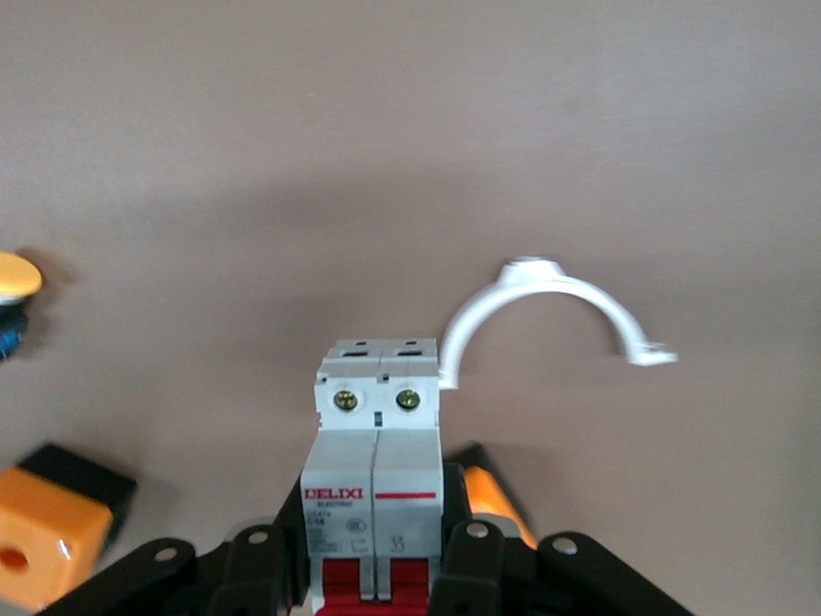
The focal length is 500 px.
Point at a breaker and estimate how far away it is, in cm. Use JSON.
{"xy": [379, 476], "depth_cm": 12.6}
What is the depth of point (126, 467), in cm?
37.3
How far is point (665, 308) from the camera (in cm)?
30.5
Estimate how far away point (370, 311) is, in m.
0.320
